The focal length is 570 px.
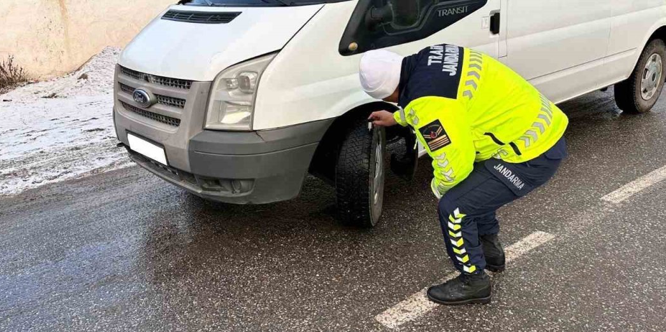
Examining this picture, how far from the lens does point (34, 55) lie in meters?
9.09

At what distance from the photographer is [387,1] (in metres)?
3.50

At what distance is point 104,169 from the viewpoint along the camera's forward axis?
5089 millimetres

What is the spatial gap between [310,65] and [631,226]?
7.50 ft

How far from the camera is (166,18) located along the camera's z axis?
12.9ft

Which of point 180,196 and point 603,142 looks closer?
point 180,196

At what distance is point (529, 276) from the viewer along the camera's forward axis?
318 cm

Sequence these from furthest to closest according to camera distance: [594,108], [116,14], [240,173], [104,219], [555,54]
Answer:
[116,14]
[594,108]
[555,54]
[104,219]
[240,173]

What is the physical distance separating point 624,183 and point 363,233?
6.98 ft

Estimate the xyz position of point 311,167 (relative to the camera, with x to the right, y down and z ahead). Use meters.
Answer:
(-0.14, 0.01, 3.66)

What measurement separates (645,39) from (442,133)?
173 inches

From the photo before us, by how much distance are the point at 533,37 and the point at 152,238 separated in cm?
331

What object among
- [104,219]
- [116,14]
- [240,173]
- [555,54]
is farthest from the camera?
[116,14]

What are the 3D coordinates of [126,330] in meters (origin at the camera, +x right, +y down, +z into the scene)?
(-1.02, 0.81, 2.76)

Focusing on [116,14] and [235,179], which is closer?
[235,179]

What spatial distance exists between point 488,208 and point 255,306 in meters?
1.29

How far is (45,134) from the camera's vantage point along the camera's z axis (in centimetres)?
636

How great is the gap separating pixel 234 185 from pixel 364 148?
80 centimetres

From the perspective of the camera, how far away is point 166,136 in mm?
3356

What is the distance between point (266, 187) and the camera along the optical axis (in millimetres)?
3313

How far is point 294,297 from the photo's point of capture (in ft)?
9.88

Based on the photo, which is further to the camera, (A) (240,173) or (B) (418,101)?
(A) (240,173)

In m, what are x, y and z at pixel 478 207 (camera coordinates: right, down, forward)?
(0.71, 0.20, 2.81)
